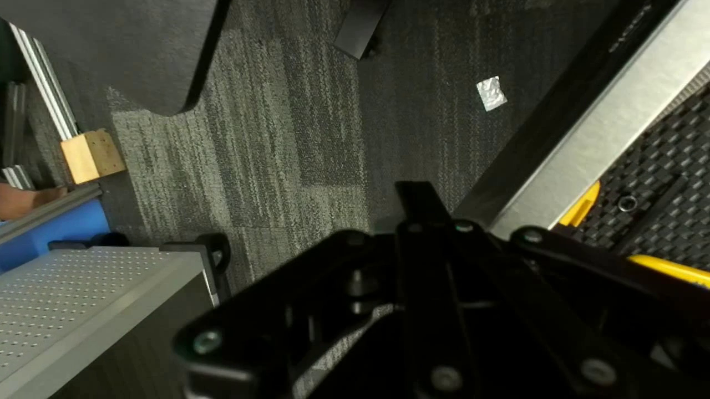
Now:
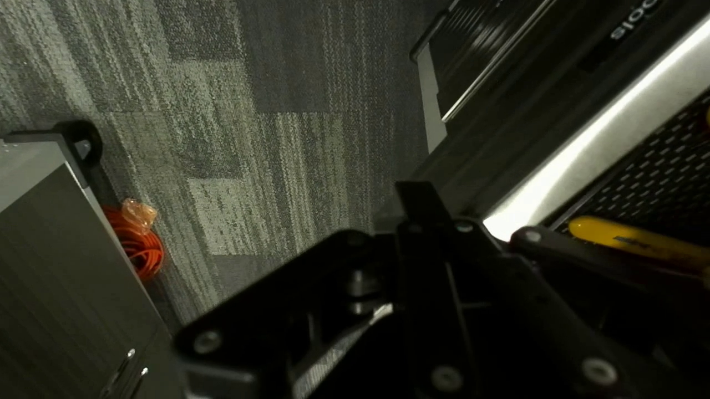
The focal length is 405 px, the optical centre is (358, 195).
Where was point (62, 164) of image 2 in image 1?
[200, 272]
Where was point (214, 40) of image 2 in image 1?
[340, 169]
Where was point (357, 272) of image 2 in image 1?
on the gripper
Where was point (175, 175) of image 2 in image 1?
hidden
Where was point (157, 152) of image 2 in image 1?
[275, 264]
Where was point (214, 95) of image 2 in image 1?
[333, 215]
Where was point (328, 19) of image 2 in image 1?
[444, 151]
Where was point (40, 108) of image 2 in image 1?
[187, 222]
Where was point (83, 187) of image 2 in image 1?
[212, 293]
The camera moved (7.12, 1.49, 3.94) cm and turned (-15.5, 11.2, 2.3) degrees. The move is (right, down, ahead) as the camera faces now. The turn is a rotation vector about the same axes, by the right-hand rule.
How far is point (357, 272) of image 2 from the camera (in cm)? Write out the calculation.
In image 1: it moves with the camera, so can't triangulate
Depth by eye: about 11.8 cm
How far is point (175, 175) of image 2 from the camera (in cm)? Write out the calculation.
In image 1: hidden, so can't triangulate
Depth by eye: about 111.4 cm
